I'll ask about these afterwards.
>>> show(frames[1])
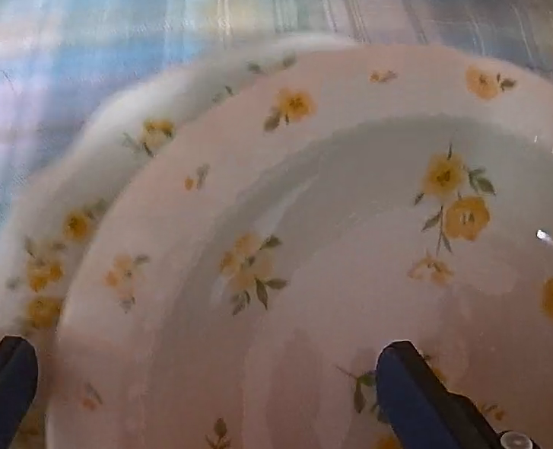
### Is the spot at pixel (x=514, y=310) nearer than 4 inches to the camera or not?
nope

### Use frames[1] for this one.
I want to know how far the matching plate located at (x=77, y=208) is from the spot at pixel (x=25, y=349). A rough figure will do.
2 inches

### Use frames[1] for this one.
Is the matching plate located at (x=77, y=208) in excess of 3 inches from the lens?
yep

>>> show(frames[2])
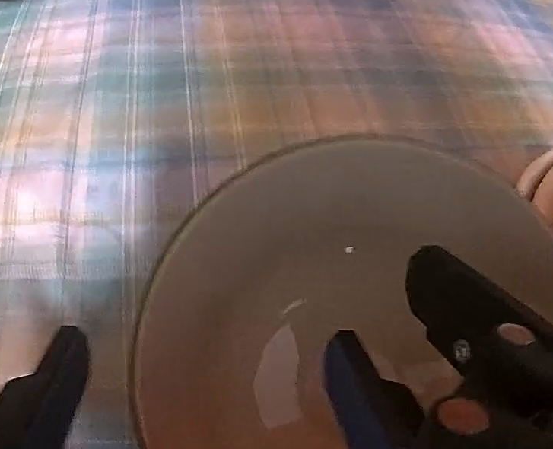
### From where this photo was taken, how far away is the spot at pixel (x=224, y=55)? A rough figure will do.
11 inches

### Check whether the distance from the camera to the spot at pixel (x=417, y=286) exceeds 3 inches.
yep

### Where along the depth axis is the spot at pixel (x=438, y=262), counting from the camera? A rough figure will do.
4 inches

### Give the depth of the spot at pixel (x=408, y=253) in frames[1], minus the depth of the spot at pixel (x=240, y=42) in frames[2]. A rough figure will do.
-6 inches

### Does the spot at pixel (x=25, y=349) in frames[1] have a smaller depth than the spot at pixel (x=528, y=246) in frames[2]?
yep

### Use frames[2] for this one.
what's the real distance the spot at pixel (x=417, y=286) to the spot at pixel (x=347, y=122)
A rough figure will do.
6 inches

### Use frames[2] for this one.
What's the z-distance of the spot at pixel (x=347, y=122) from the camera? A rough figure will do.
10 inches

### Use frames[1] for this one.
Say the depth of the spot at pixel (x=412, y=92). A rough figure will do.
5 inches

